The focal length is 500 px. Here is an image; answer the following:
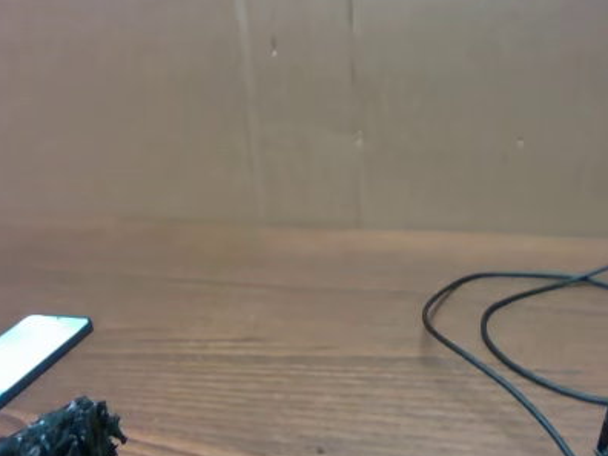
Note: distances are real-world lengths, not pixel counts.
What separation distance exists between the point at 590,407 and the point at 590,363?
0.166 feet

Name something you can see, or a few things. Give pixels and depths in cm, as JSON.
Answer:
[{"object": "brown cardboard wall", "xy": [364, 94], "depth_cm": 59.8}]

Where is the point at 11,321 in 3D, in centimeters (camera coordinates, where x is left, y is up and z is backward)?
(29.1, -9.5, -52.9)

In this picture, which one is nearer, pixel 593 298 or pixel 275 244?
pixel 593 298

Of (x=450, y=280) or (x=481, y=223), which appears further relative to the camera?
(x=481, y=223)

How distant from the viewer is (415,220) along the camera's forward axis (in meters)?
0.630

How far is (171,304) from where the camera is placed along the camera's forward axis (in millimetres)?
524

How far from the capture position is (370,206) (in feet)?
2.118

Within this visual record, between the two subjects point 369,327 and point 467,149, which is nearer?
point 369,327

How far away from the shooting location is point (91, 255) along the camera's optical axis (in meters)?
0.668

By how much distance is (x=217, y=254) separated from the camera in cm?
63.1

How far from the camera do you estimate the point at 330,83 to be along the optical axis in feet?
1.997

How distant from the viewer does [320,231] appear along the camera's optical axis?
659mm

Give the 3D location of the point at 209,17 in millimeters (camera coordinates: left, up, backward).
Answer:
(113, 257, -633)

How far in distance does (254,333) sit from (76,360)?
0.155 metres

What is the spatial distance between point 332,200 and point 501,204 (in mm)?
215

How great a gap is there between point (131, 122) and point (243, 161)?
0.566ft

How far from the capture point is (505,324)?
0.422 m
